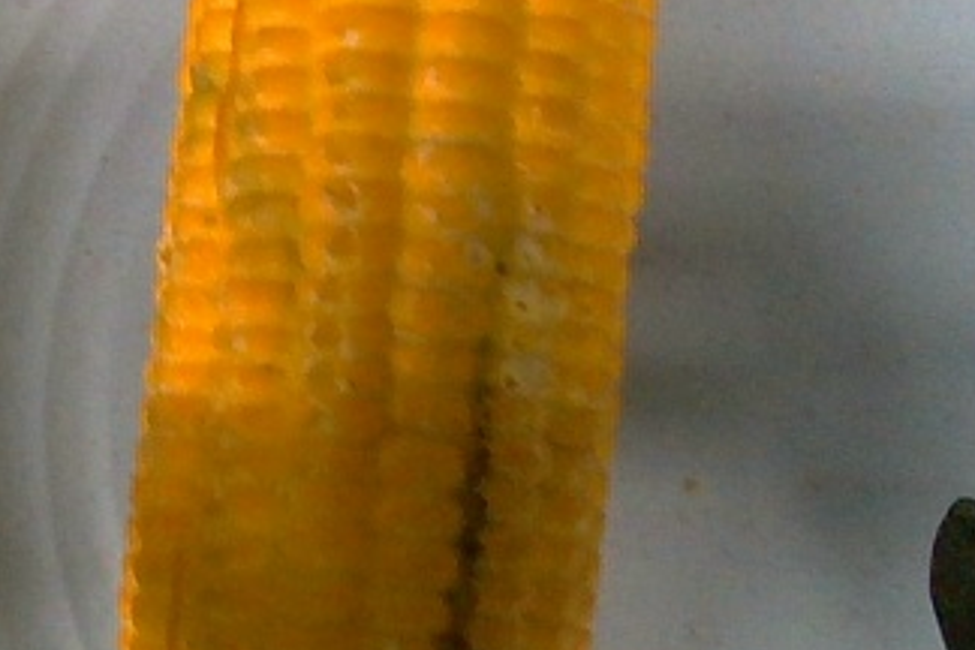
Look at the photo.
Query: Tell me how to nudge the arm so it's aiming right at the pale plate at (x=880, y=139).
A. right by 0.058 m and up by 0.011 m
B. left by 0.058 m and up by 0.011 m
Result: A
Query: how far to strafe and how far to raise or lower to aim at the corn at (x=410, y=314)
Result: Left by 0.002 m and up by 0.016 m.
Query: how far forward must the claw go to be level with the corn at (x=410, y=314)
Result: 0.010 m.
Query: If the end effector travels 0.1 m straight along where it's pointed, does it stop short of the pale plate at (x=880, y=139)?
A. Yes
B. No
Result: B
